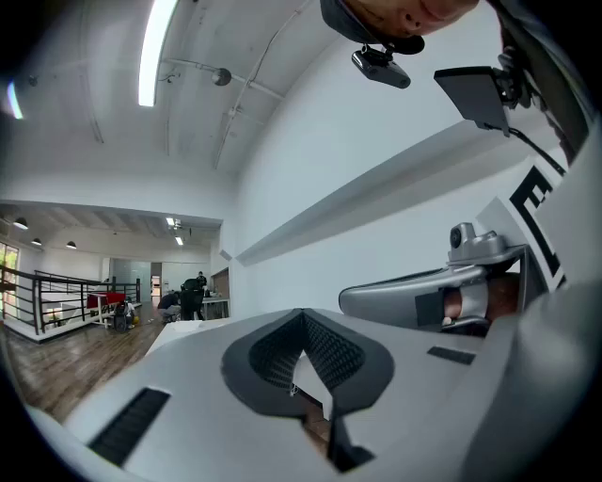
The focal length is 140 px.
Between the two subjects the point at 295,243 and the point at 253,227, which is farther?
the point at 253,227

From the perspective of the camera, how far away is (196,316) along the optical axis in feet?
6.07

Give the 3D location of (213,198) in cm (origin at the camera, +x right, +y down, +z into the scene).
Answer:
(-149.6, -72.8, 215.3)

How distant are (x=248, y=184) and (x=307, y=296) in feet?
5.61

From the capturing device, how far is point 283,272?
1.35 m

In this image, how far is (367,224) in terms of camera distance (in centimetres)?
70.3

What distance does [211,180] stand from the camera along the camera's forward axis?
2182mm

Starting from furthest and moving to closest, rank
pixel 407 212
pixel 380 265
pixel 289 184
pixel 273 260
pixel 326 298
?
pixel 273 260
pixel 289 184
pixel 326 298
pixel 380 265
pixel 407 212

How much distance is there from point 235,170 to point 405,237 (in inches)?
114.91

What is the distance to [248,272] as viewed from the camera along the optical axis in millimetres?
2072

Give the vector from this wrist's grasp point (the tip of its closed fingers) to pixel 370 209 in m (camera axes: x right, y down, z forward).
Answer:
(0.357, -0.217, 0.580)

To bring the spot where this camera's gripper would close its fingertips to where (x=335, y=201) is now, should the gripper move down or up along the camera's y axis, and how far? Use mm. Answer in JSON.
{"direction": "up", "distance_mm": 279}

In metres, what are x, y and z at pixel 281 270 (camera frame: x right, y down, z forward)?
(-0.186, 0.299, 1.382)

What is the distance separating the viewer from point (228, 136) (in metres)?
1.73

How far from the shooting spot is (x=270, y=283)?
1.56 m

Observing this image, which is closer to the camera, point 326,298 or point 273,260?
point 326,298

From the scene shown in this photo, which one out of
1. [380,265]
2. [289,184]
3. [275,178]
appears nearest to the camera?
[380,265]

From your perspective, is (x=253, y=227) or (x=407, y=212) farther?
(x=253, y=227)

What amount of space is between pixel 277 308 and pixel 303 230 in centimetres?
91.0

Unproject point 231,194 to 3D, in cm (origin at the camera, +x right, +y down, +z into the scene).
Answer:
(-124.8, -84.3, 236.9)

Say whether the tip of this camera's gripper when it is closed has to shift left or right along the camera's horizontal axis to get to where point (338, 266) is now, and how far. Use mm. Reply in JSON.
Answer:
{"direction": "right", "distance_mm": 223}

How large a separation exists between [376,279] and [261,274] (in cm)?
141.2

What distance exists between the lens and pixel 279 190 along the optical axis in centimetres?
119.0

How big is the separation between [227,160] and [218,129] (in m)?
0.58

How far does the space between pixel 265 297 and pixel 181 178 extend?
237.6 centimetres

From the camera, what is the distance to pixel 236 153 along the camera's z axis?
6.890 ft

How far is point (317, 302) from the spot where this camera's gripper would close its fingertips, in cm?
94.9
